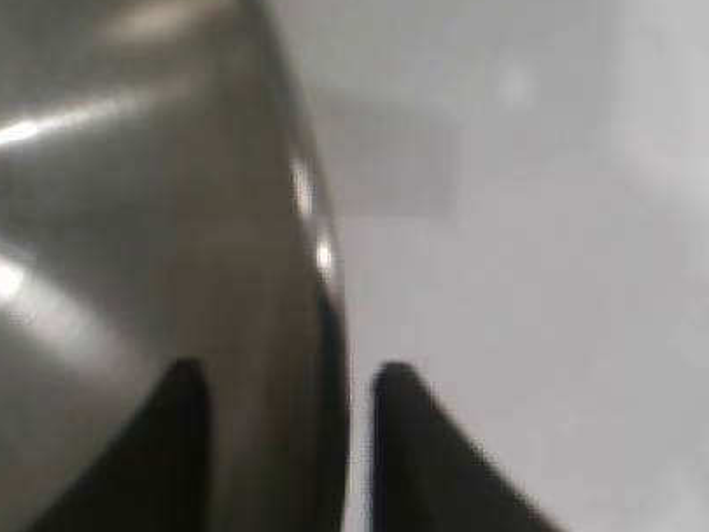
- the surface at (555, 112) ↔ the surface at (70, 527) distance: 15.0 centimetres
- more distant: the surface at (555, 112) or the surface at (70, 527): The surface at (555, 112)
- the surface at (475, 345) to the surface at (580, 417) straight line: 3.0 centimetres
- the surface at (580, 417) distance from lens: 22.0 centimetres
